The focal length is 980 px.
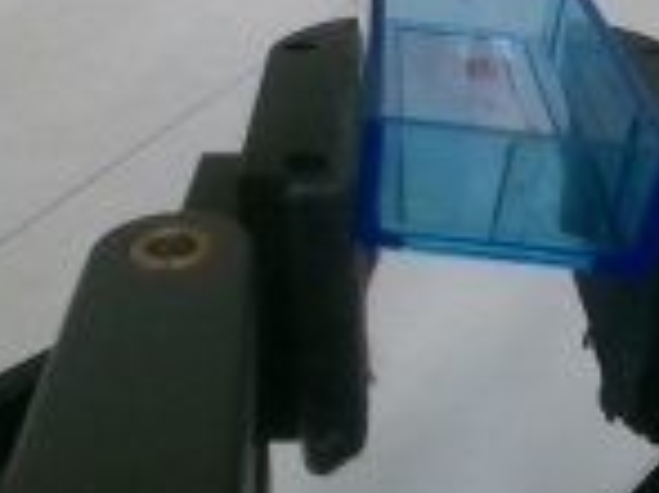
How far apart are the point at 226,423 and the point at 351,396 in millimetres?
32

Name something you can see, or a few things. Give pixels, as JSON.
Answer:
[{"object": "clear blue plastic cap", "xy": [504, 123]}]

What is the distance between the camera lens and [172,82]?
0.642 ft

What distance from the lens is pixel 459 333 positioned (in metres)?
0.182

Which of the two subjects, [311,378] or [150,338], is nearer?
[150,338]

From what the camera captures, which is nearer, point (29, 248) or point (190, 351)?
point (190, 351)

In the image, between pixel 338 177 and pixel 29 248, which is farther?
pixel 29 248

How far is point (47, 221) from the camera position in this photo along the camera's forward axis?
0.600 ft

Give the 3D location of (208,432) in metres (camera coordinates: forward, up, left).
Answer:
(0.063, -0.012, 0.008)

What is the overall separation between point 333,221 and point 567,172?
0.023 meters

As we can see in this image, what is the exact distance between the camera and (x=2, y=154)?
18.7 centimetres

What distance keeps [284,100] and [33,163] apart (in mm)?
100

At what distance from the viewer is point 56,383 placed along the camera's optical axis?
68 millimetres

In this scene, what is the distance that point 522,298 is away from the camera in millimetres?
186

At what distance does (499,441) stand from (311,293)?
0.321 ft

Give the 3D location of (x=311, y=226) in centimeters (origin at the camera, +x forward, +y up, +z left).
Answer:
(8.6, 0.2, 0.1)

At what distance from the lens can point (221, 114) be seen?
194mm

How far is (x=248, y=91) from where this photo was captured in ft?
0.645
